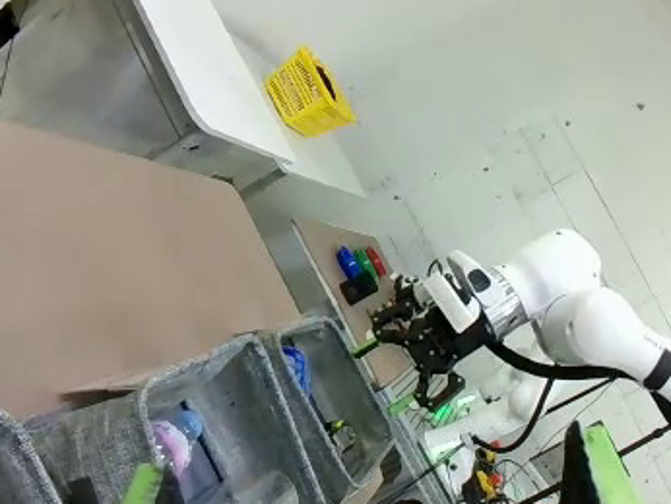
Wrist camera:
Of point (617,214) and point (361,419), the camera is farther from point (617,214).
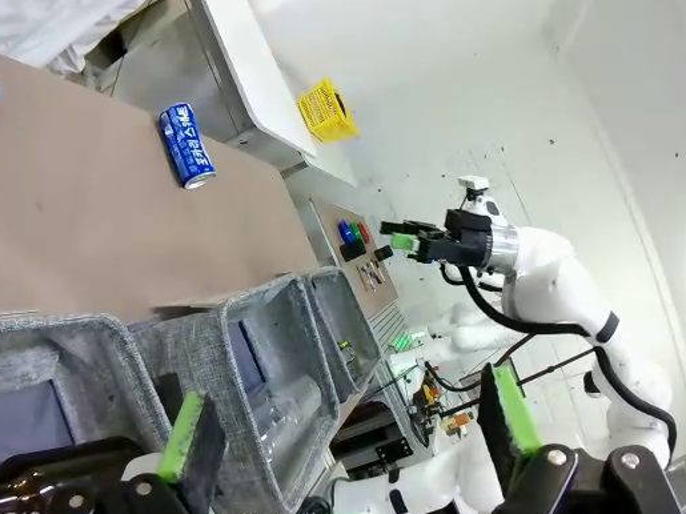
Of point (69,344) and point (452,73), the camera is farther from point (452,73).
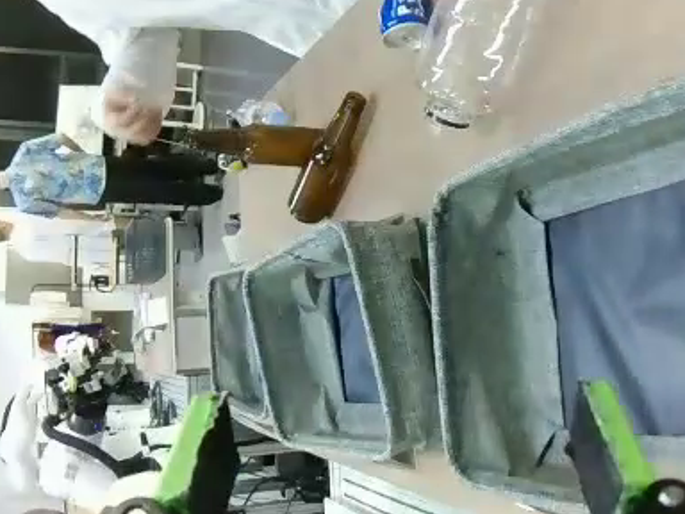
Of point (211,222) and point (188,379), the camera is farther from point (211,222).
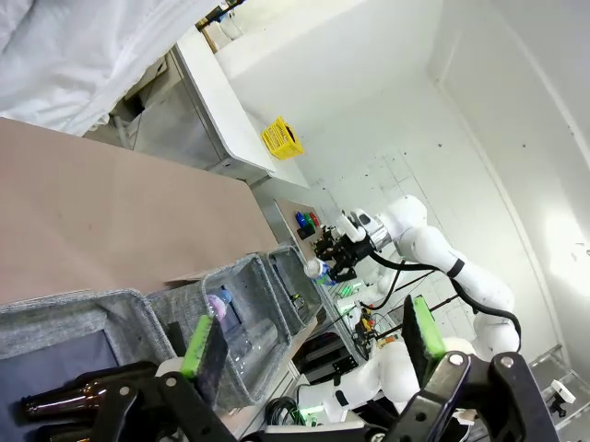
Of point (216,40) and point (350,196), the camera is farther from point (350,196).
